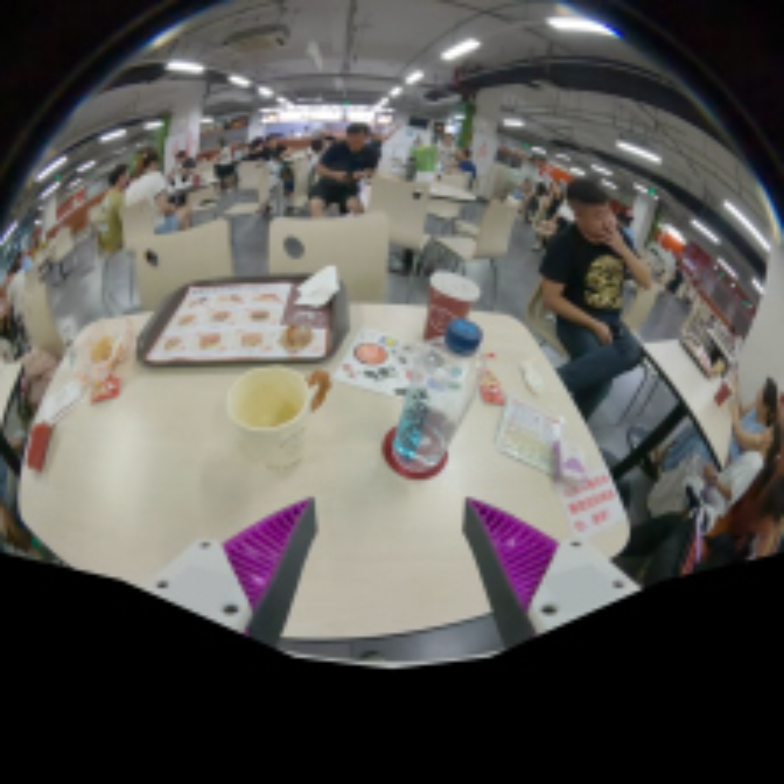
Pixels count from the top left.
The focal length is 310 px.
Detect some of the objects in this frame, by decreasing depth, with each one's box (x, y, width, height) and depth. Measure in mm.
- beige chair: [441, 172, 28, 17], 2544 mm
- beige chair: [186, 186, 31, 31], 2375 mm
- beige chair: [290, 158, 22, 52], 2347 mm
- beige chair: [434, 200, 84, 104], 1766 mm
- beige chair: [368, 178, 62, 78], 1522 mm
- beige chair: [525, 280, 45, 77], 1389 mm
- beige chair: [270, 214, 118, 90], 782 mm
- beige chair: [133, 220, 101, 92], 652 mm
- white crumpled napkin: [298, 266, 42, 42], 603 mm
- brown serving tray: [136, 276, 214, 92], 539 mm
- red sauce packet: [480, 371, 24, 35], 509 mm
- red paper cup: [424, 273, 56, 67], 484 mm
- clear plastic bottle: [392, 318, 91, 154], 262 mm

